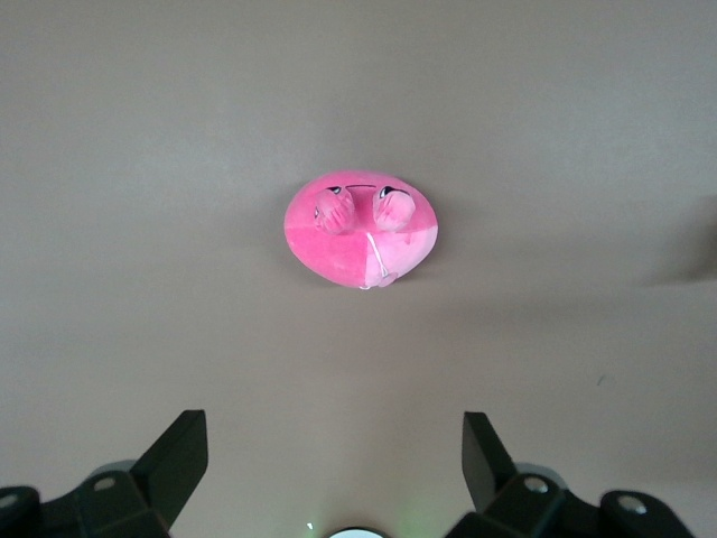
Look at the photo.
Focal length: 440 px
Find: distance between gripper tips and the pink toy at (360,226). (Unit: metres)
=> 0.341
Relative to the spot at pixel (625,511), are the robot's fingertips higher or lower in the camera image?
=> higher
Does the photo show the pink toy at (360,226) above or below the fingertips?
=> above
